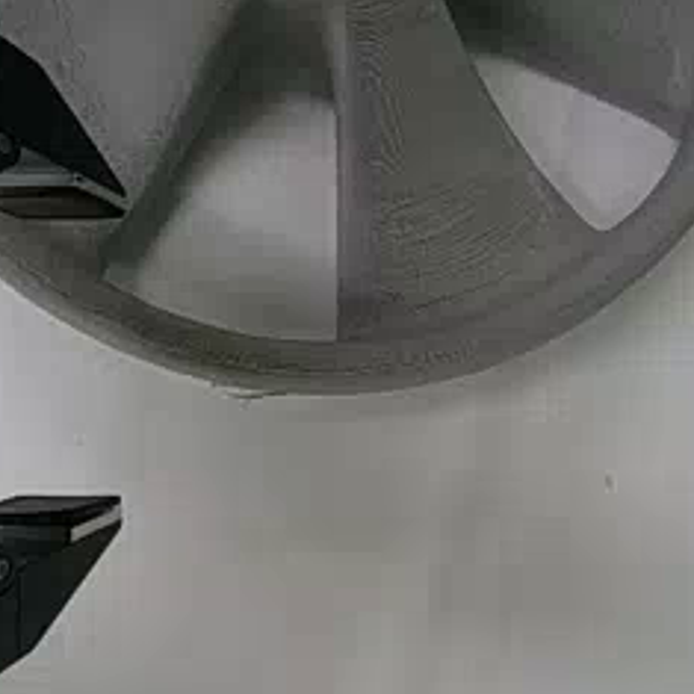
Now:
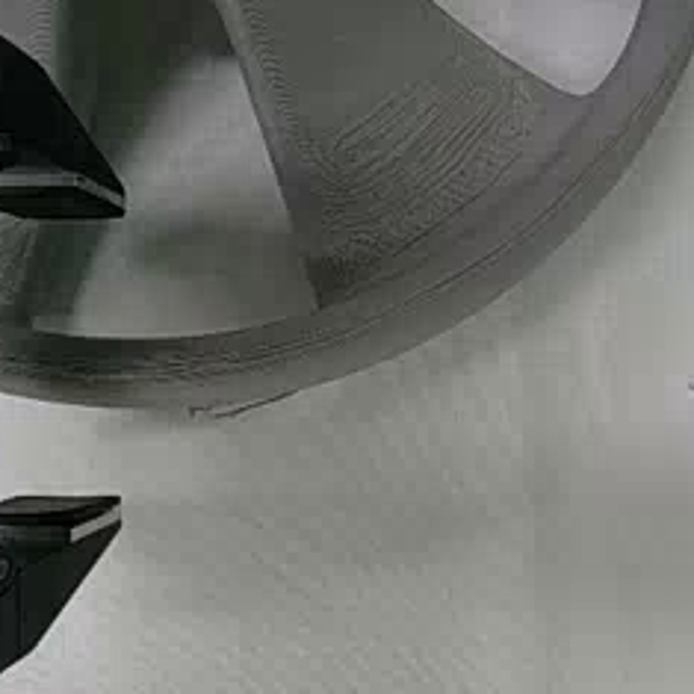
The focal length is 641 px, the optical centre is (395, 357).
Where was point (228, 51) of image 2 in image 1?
[329, 98]
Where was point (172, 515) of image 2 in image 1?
[161, 459]
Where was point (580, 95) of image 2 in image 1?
[597, 230]
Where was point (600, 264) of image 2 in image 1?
[567, 362]
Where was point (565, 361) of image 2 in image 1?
[514, 431]
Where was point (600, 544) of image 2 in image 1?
[496, 584]
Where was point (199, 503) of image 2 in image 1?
[186, 456]
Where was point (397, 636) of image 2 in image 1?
[313, 608]
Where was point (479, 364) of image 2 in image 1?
[445, 413]
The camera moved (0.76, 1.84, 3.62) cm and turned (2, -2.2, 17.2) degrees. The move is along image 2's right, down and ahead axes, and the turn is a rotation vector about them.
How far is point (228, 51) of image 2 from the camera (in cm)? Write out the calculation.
Same point in image 1: (329, 98)
Lens distortion: small
Corrected for the turn = (329, 98) rotated by (-2, 2.2, -17.2) degrees = (285, 151)
Shift in y = 151 - 51 = 100 px
Pixels from centre = 151 - 357 = -206 px
Depth = (focal length · move down - pixels from centre · move ahead) / shift = (641 · 1.84 - (-206) · 3.62) / 100 = (1179.44 - (-745.72)) / 100 = 1925.16 / 100 = 19.3 cm
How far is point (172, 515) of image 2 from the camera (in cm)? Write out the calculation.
Same point in image 1: (161, 459)
Lens distortion: small
Corrected for the turn = (161, 459) rotated by (-2, 2.2, -17.2) degrees = (230, 541)
Shift in x = 230 - 172 = 58 px
Pixels from centre = 230 - 395 = -165 px
Depth = (focal length · move right - pixels from centre · move ahead) / shift = (641 · 0.76 - (-165) · 3.62) / 58 = (487.16 - (-597.3)) / 58 = 1084.46 / 58 = 18.7 cm
